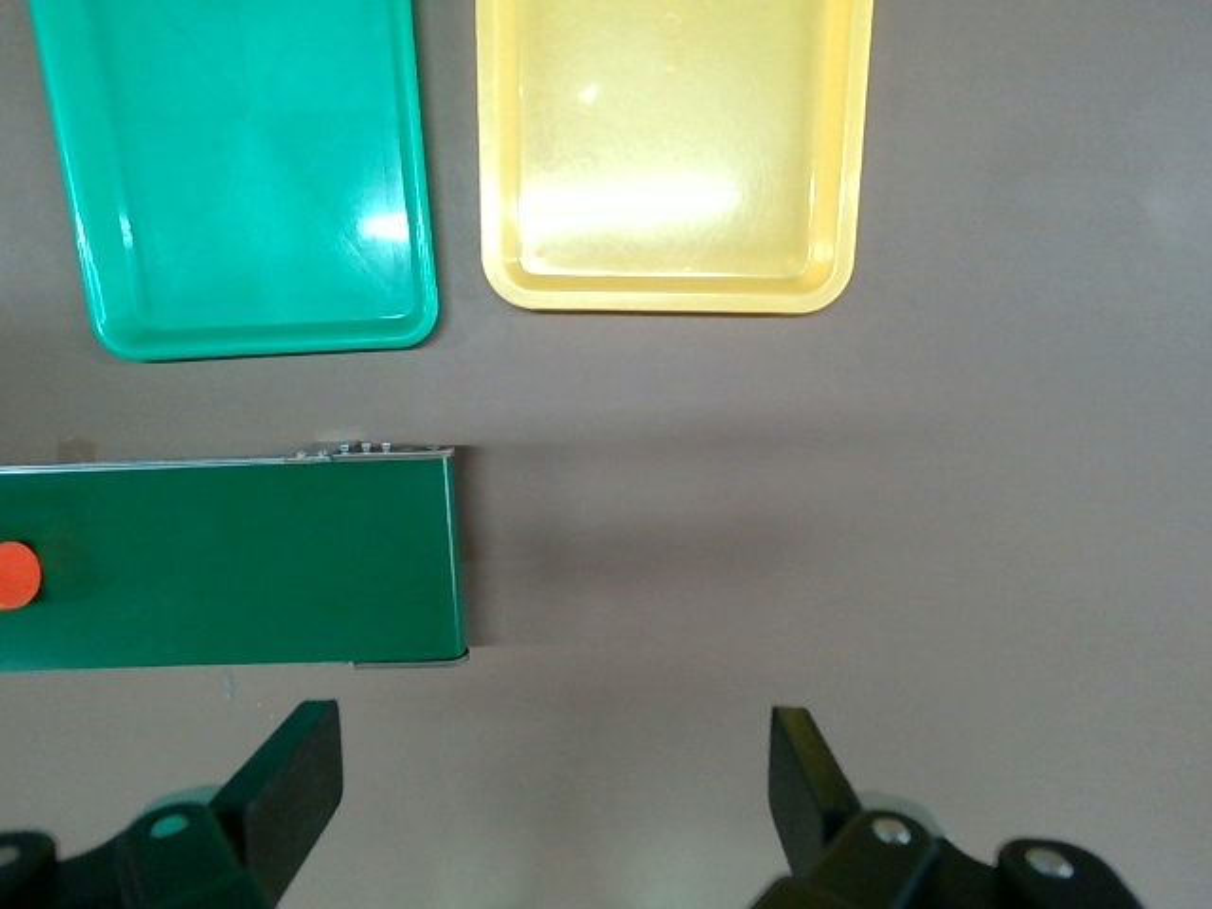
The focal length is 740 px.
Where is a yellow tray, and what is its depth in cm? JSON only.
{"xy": [671, 146], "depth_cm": 52.6}
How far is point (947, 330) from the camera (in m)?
0.554
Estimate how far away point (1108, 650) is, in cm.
60.8
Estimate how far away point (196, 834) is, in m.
0.104
